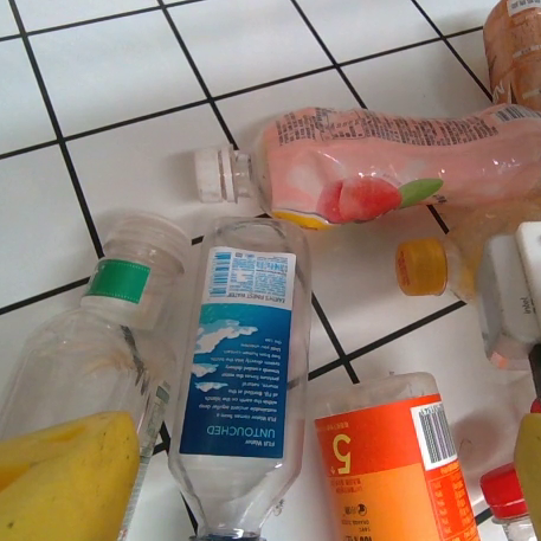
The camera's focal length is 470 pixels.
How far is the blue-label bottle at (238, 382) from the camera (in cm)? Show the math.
Physical size ≈ 5.6 cm
Opposite edges: (177, 378), (306, 387)
Size in pixels = sqrt((306 - 177)^2 + (387 - 378)^2) = 129 px
Depth = focal length * physical size / size in pixels = 470 * 5.6 / 129 = 20.4 cm
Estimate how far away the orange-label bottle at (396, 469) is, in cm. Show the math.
Physical size ≈ 5.5 cm
Opposite edges: (327, 485), (457, 456)
Size in pixels = sqrt((457 - 327)^2 + (485 - 456)^2) = 133 px
Depth = focal length * physical size / size in pixels = 470 * 5.5 / 133 = 19.4 cm
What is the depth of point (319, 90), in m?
0.340
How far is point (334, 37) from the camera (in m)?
0.366
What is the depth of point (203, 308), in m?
0.205
